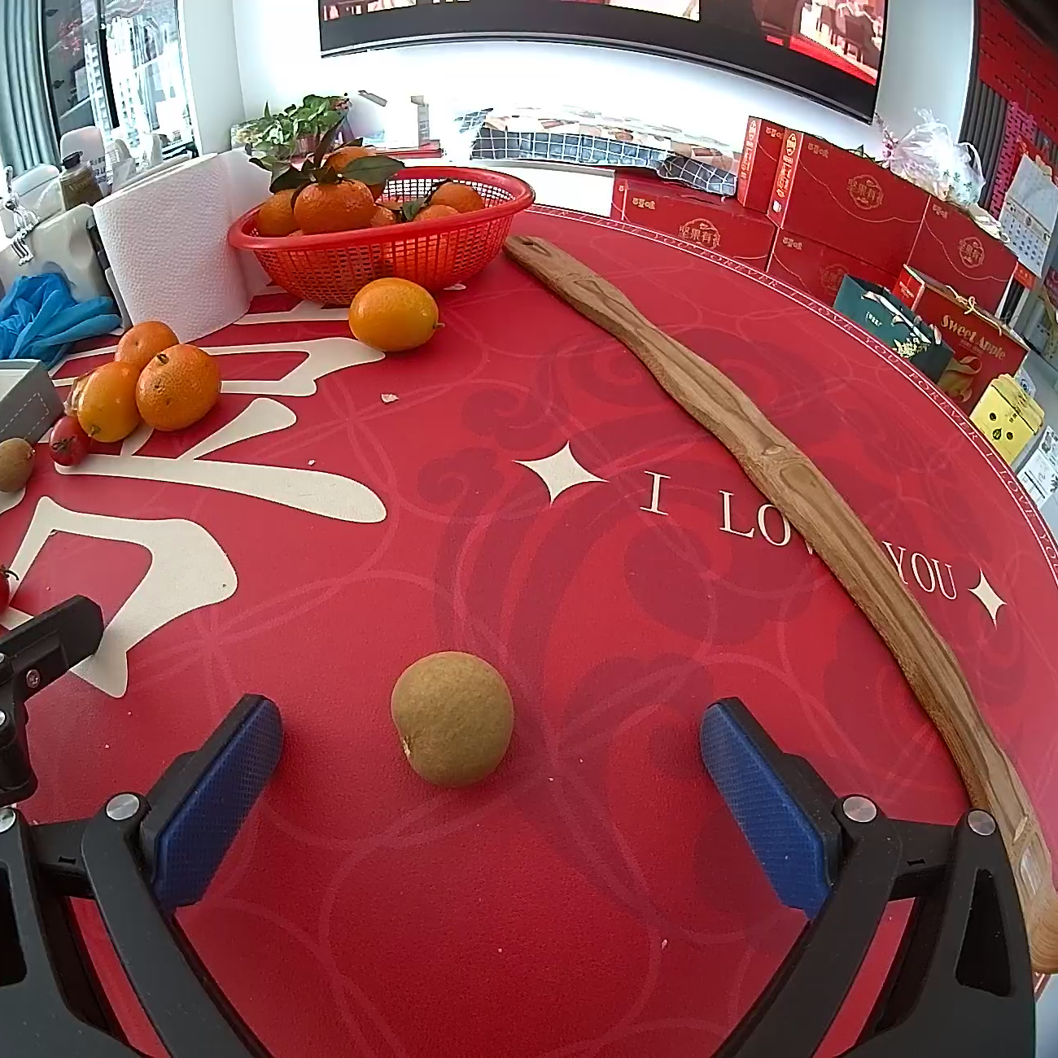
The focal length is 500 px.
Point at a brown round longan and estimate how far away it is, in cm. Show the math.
Position in the image: (451, 717)
Endpoints: (399, 736), (512, 700)
Size in the image = sqrt((512 - 399)^2 + (736 - 700)^2) = 119 px
Real size ≈ 2.4 cm
Distance from the camera = focal length * real size / size in the image = 500 * 2.4 / 119 = 10.1 cm
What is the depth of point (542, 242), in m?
0.268
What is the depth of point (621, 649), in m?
0.124
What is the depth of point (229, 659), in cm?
12.1
